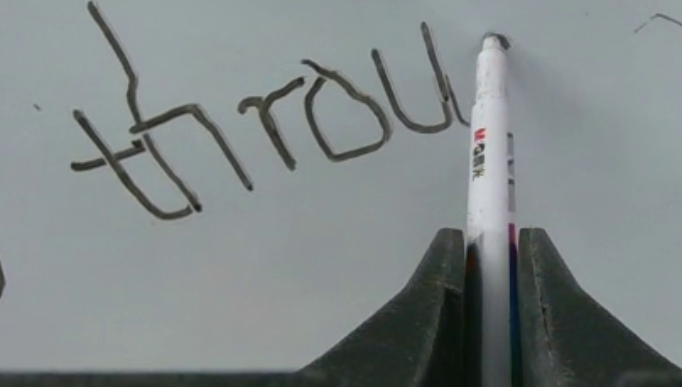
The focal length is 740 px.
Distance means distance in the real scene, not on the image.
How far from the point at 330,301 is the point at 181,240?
0.051 metres

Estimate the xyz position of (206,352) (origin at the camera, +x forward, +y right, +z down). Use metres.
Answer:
(0.262, -0.043, 0.053)

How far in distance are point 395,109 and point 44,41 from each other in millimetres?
87

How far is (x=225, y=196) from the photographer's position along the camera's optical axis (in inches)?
8.78

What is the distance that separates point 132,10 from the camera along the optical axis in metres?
0.190

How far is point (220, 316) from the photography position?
25.2 cm

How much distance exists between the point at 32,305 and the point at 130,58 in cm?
9.3

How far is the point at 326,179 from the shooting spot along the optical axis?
0.220 m

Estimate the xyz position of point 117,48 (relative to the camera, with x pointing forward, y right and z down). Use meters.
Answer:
(0.196, -0.054, -0.036)

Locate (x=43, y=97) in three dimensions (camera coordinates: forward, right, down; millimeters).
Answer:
(204, -73, -25)

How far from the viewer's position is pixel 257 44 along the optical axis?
0.195 metres

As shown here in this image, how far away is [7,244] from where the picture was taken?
0.233 meters

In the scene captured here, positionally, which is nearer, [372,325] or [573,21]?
[372,325]

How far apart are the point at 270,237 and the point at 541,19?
0.341 feet

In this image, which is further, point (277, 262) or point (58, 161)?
point (277, 262)

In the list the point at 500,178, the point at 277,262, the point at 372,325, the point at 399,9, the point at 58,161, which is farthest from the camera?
the point at 277,262

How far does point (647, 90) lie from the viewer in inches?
7.91

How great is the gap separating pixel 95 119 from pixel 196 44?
0.035 m

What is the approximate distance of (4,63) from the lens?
0.653 ft

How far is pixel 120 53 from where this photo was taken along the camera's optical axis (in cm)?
19.7

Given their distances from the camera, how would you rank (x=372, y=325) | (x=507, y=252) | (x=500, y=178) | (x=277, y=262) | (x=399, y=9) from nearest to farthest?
(x=372, y=325) < (x=507, y=252) < (x=500, y=178) < (x=399, y=9) < (x=277, y=262)

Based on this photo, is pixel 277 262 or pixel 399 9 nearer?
pixel 399 9

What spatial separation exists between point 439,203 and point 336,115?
0.143 ft
